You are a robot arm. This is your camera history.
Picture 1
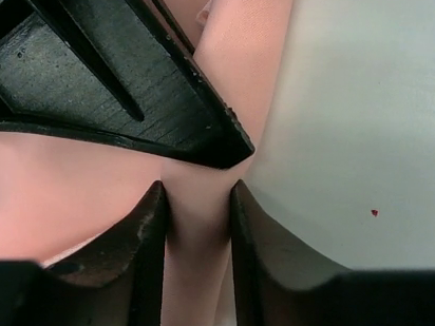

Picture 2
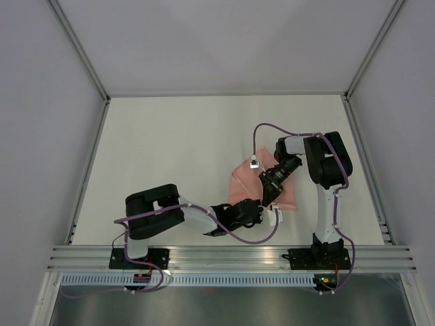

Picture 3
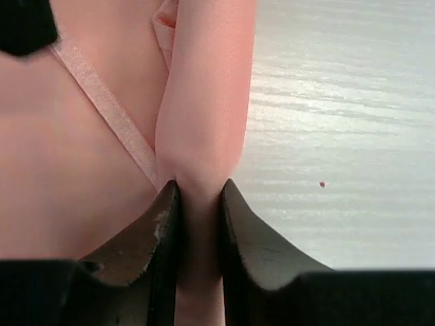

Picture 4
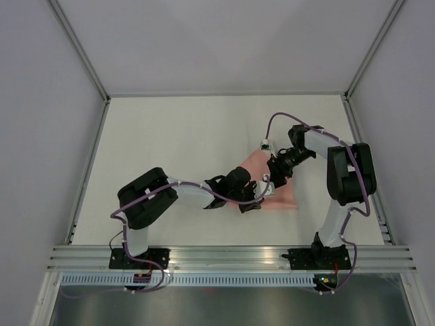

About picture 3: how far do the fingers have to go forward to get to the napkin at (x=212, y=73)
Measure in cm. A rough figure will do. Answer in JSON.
{"answer_cm": 3}
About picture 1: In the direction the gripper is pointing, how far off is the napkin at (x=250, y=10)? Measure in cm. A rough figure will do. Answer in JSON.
{"answer_cm": 4}
